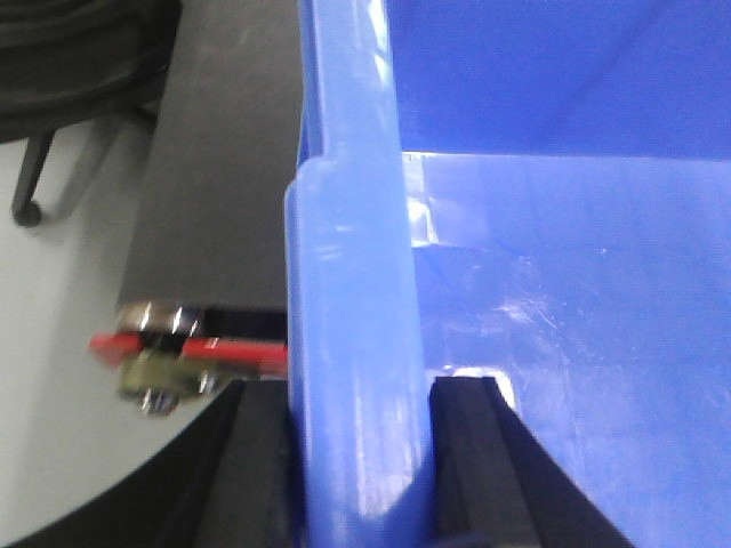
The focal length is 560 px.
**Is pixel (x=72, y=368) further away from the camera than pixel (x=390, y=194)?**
yes

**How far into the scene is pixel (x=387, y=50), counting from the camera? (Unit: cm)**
roughly 11.5 centimetres

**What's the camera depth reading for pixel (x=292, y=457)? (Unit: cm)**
roughly 8.5 centimetres

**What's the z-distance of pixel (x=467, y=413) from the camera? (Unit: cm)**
roughly 8.7 centimetres

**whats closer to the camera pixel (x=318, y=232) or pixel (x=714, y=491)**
pixel (x=318, y=232)

